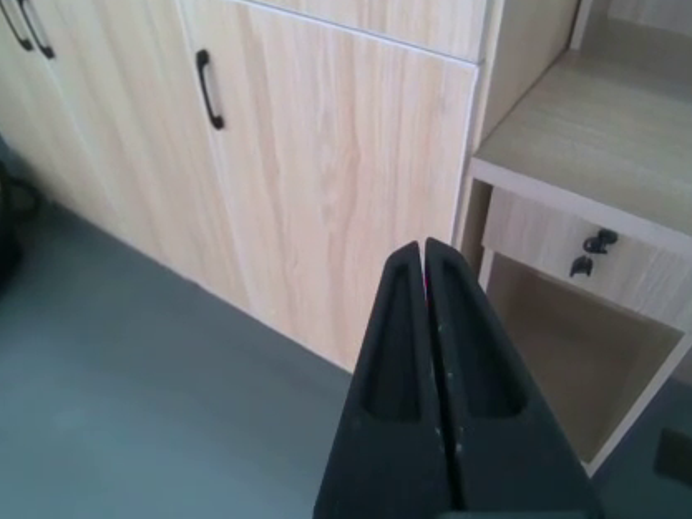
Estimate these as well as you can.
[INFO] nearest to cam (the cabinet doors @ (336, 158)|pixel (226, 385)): The cabinet doors @ (336, 158).
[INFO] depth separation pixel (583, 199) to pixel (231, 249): 39.0 cm.
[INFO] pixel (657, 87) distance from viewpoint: 64.8 cm.
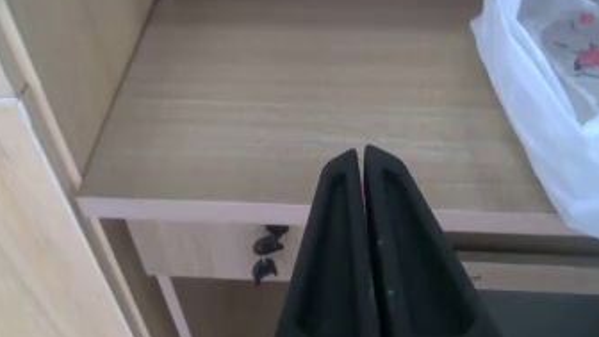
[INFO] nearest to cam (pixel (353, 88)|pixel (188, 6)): Pixel (353, 88).
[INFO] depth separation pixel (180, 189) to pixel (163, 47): 11.7 cm.
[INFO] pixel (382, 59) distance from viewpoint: 56.9 cm.
